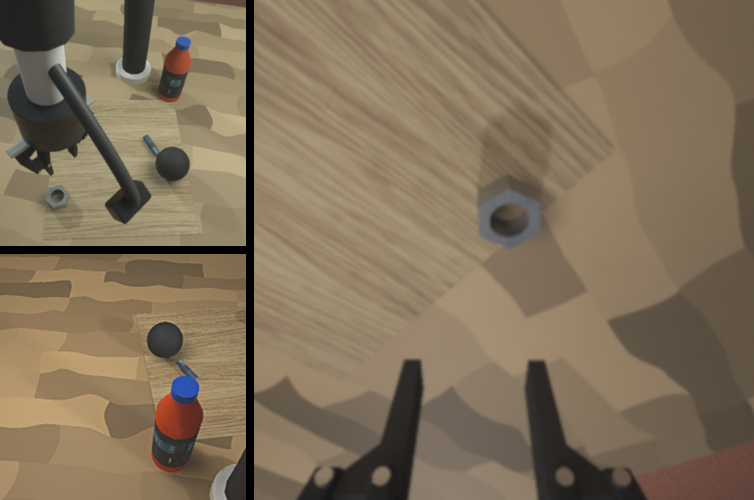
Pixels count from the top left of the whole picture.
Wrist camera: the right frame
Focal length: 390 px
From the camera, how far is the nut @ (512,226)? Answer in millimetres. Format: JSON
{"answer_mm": 258}

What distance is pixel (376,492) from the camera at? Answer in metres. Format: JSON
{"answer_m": 0.097}

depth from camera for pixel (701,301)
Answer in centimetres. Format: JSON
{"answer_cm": 32.8}

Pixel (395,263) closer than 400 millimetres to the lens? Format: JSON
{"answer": true}

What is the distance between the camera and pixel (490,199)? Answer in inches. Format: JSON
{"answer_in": 9.1}

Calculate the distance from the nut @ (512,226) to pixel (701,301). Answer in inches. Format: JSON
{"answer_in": 7.0}

